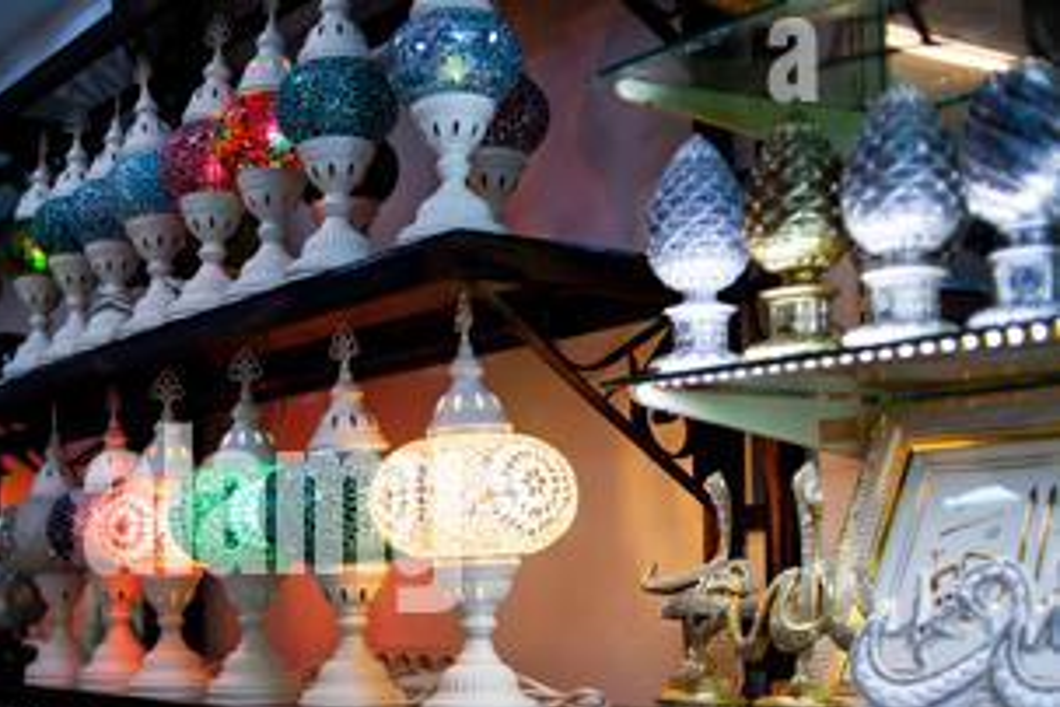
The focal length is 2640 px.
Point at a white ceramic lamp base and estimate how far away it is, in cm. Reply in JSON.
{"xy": [453, 166], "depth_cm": 236.0}
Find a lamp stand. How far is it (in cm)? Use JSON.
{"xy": [481, 663], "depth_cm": 236.5}
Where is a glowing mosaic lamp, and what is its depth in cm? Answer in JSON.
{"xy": [474, 530], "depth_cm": 233.4}
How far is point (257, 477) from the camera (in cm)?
263.2
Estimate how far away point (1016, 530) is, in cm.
199.1
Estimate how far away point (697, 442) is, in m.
2.394
